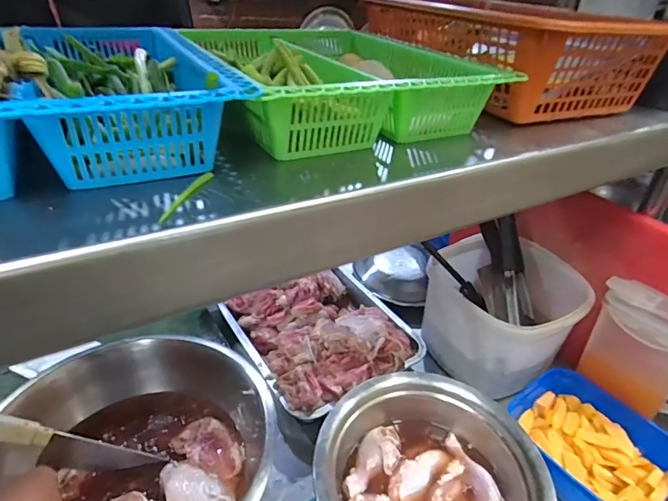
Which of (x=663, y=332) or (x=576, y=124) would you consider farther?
(x=663, y=332)

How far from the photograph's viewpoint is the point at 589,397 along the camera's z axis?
63.1 cm

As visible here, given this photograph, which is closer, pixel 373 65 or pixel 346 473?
pixel 373 65

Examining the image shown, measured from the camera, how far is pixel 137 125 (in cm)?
22.6

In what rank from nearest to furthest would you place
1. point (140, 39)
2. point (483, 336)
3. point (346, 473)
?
point (140, 39) < point (346, 473) < point (483, 336)

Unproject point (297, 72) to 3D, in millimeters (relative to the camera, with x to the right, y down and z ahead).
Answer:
(-25, -127, 307)

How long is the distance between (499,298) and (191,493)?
0.55 m

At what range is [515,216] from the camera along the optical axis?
76.4cm

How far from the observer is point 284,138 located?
0.910ft

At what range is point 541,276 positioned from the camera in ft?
2.40

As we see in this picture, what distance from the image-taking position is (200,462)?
531 mm

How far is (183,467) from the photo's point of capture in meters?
0.52

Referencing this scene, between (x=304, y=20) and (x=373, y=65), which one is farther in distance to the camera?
(x=304, y=20)

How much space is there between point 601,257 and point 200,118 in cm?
66.1

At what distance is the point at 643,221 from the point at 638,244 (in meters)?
0.04

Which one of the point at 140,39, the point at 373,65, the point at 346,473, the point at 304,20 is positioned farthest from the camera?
the point at 304,20

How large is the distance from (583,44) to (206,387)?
59.3 centimetres

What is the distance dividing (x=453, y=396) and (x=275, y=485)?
255 mm

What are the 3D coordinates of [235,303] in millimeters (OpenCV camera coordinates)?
(-179, 97, 799)

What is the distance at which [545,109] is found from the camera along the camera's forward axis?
388mm

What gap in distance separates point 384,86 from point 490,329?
43.2cm

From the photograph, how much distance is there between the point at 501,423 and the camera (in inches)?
20.75

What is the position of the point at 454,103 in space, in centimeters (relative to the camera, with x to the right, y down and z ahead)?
(9.5, -11.5, 33.4)
